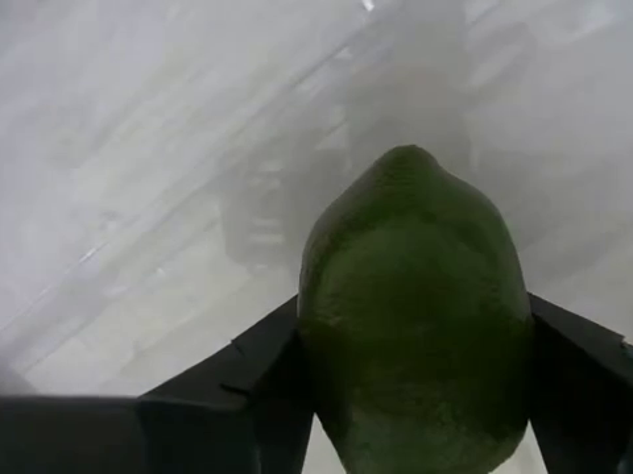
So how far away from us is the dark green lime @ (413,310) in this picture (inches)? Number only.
2.7
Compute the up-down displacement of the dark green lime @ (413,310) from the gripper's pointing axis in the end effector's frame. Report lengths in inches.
0.8 up
